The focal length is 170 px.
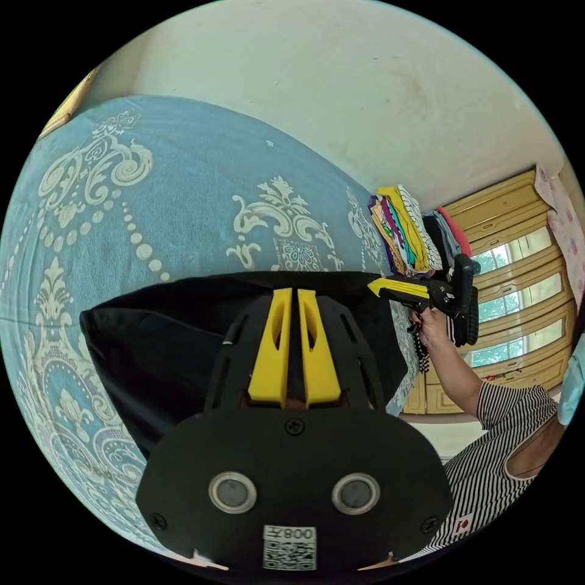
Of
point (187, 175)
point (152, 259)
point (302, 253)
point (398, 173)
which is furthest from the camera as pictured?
point (398, 173)

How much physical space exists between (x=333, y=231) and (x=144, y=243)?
0.570 m

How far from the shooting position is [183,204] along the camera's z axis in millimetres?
271

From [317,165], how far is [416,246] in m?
0.660

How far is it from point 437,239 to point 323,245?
1317 millimetres

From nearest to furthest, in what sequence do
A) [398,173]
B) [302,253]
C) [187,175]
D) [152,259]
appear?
[152,259], [187,175], [302,253], [398,173]

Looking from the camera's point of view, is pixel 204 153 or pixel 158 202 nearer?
pixel 158 202

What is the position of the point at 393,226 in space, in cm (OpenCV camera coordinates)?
(59.0, -41.7, 86.7)

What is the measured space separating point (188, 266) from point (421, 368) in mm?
1311

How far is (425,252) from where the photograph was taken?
742 mm

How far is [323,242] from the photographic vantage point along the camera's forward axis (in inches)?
21.00

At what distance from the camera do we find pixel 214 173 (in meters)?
0.325

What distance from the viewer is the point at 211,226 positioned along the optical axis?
305 millimetres

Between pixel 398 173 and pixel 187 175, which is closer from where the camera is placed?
pixel 187 175

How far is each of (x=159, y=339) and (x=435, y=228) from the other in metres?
1.826

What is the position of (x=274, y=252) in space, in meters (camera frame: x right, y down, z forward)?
(-0.047, -0.106, 0.395)

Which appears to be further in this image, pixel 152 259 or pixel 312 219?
pixel 312 219

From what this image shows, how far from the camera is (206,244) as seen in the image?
293 millimetres

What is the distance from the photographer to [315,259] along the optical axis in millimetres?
487

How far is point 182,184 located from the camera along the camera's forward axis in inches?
10.69

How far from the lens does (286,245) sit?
426 millimetres

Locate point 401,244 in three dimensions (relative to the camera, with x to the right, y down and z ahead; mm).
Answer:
(617, -304, 851)

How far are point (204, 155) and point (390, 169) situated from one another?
4.005 feet
